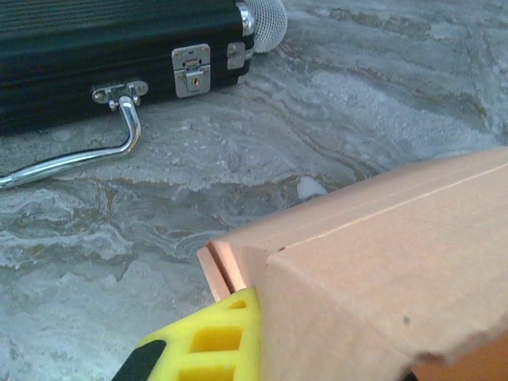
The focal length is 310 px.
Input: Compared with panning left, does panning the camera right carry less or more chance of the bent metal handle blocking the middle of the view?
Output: Less
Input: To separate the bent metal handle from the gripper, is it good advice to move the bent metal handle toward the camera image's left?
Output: Yes
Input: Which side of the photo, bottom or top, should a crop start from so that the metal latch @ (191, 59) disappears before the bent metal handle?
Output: Top
